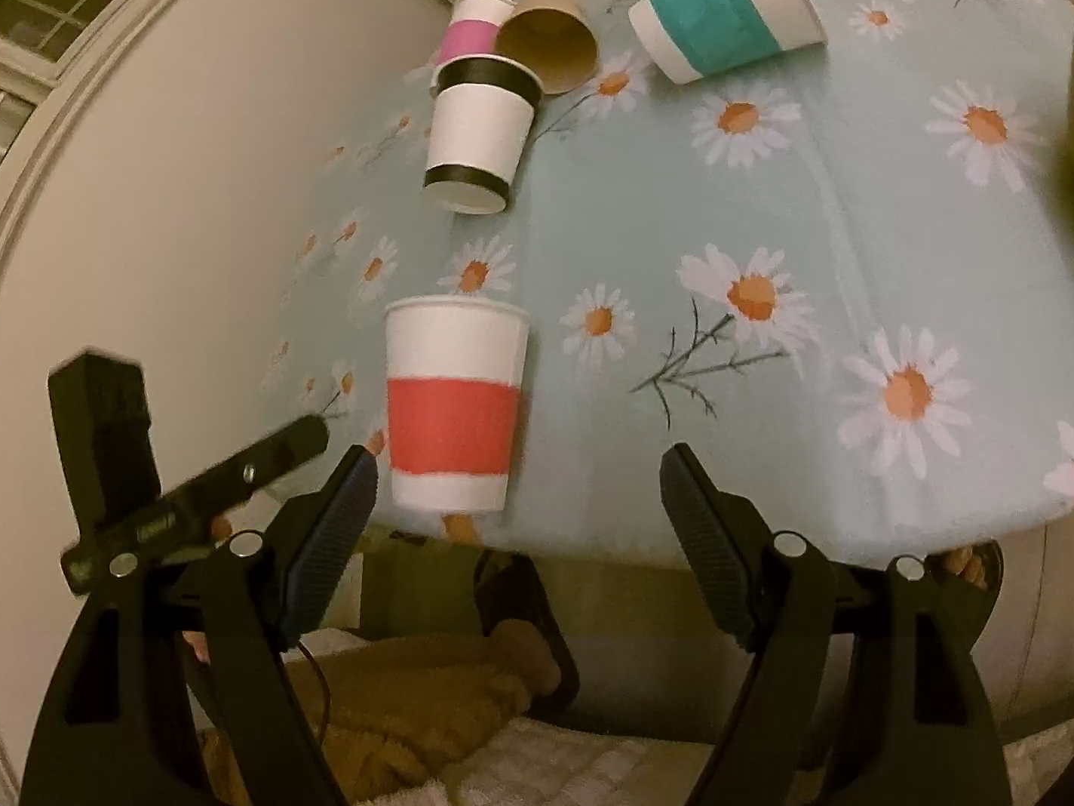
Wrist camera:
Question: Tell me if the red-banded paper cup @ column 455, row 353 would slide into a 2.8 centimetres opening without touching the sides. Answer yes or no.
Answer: no

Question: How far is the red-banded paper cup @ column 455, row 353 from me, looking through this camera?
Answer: Looking through the camera, the red-banded paper cup @ column 455, row 353 is about 19.0 centimetres away.

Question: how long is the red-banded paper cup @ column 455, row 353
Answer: Measured end to end, the red-banded paper cup @ column 455, row 353 is approximately 9.2 centimetres.

